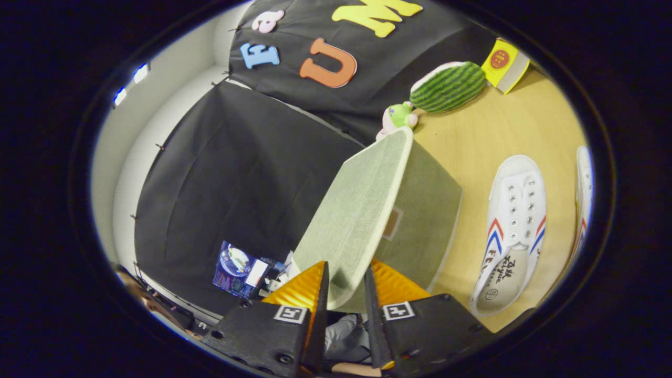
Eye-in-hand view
Prompt: What's the camera depth reading for the storage box lid at pixel (x=356, y=210) in centimetres? Tell me briefly.
Response: 19.2 centimeters.

Prompt: What's the camera depth reading for point (x=346, y=269) in centimetres? Tell me briefly.
Response: 13.9 centimeters.

Prompt: What's the camera depth reading for point (x=425, y=168) in centimetres? Tell me briefly.
Response: 20.2 centimeters.

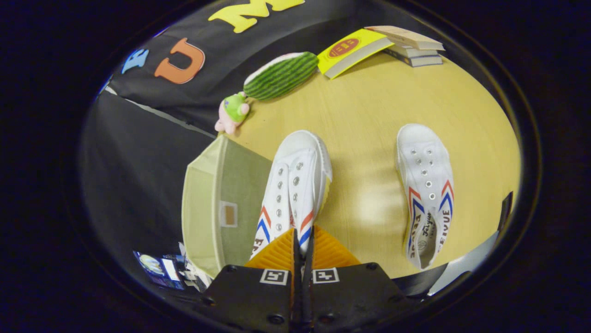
Prompt: What's the camera depth reading for the pale-green fabric box at pixel (x=217, y=208) in centimetres? Tell me briefly.
Response: 17.4 centimeters.

Prompt: What's the camera depth reading for the wooden table at pixel (x=369, y=116) in centimetres? Tell me briefly.
Response: 27.6 centimeters.

Prompt: What's the camera depth reading for point (x=402, y=87) in centimetres? Tell me briefly.
Response: 23.6 centimeters.

